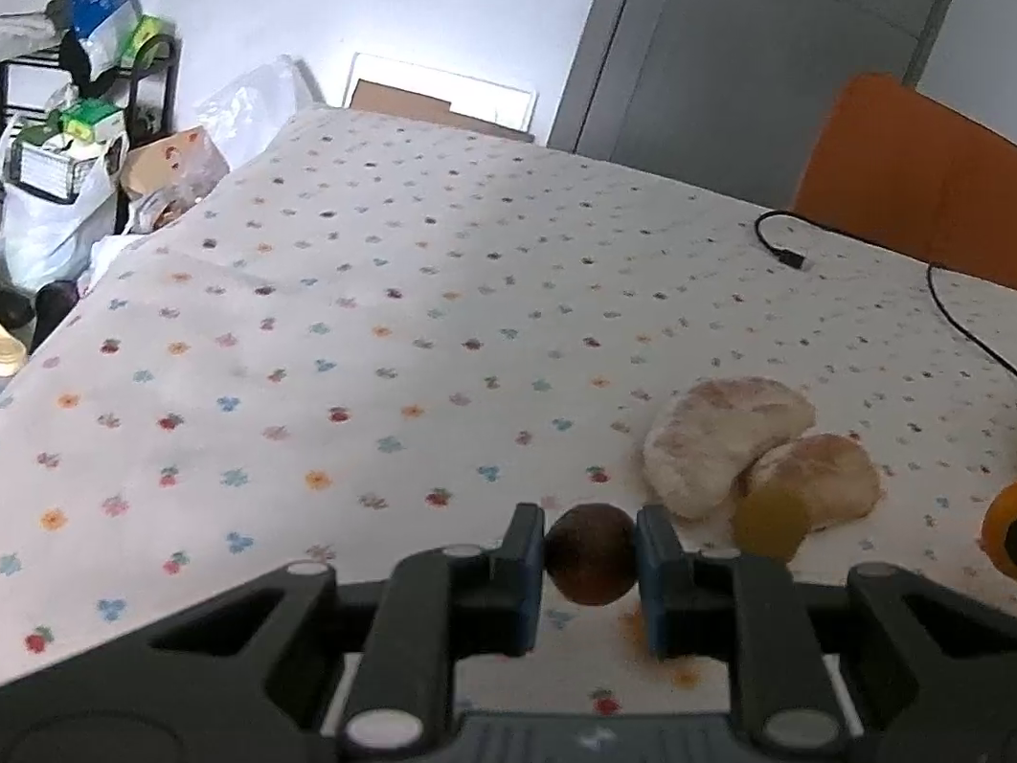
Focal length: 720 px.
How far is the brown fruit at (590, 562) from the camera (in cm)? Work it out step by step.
True size ~ 2.1 cm
Edges: (590, 504), (590, 605)
Apparent size = 605 - 504 = 101 px
Distance = focal length * true size / apparent size = 720 * 2.1 / 101 = 15.0 cm
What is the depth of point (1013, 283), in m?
0.844
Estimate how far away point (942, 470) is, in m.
0.319
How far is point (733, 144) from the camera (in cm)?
176.3
